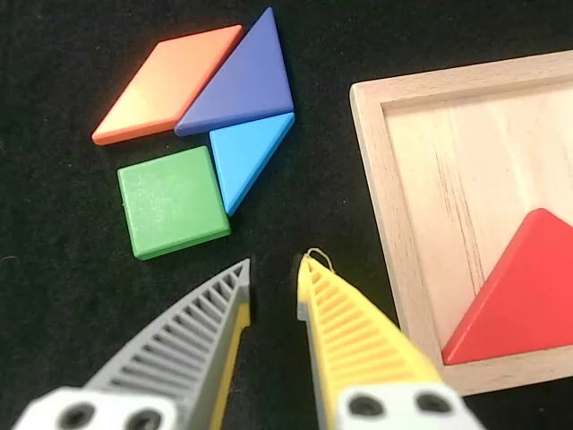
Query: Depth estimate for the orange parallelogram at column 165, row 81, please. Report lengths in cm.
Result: Approximately 15.9 centimetres.
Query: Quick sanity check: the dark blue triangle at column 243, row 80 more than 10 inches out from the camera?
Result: no
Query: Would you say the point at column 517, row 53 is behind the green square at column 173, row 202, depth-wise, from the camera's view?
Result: yes
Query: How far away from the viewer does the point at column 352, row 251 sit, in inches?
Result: About 6.0 inches.
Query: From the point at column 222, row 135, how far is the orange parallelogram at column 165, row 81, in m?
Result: My estimate is 0.032 metres.
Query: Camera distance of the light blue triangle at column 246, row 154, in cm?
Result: It's 15.1 centimetres away.
